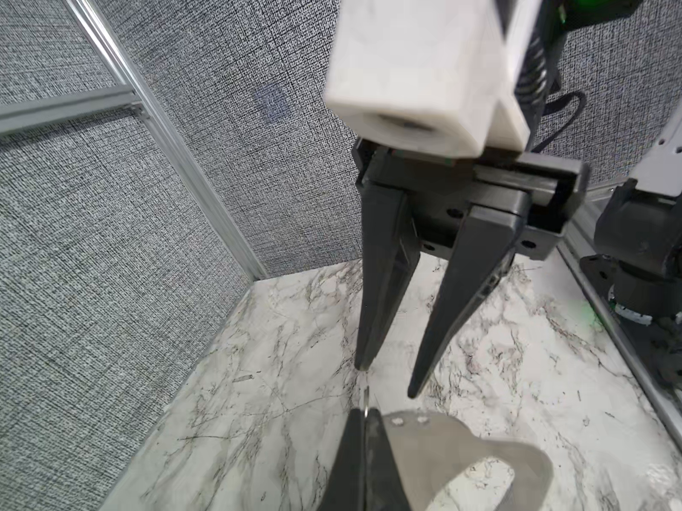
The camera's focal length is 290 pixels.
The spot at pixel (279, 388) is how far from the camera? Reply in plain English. It's about 18.5 inches away.
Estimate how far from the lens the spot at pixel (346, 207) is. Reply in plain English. The camera is 27.4 inches from the spot at pixel (346, 207).
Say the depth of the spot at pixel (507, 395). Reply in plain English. 12.5 inches.
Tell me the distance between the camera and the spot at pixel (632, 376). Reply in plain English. Estimated at 11.0 inches.
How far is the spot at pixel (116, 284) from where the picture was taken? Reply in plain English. 22.1 inches or so.
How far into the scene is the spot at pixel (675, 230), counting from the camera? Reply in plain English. I'd say 9.3 inches.
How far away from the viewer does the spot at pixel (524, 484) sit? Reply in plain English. Depth: 9.9 inches.
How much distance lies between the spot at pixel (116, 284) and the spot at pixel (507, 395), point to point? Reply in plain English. I get 26.2 inches.
